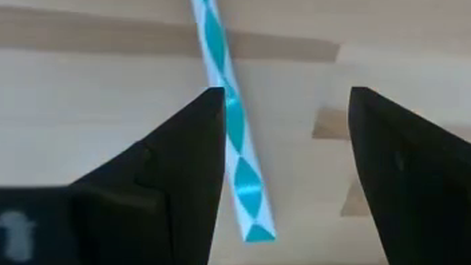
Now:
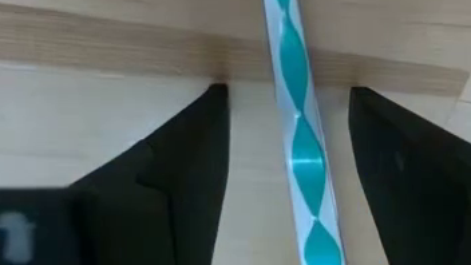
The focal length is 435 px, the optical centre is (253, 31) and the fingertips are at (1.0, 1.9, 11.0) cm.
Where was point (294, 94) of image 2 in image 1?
[218, 65]
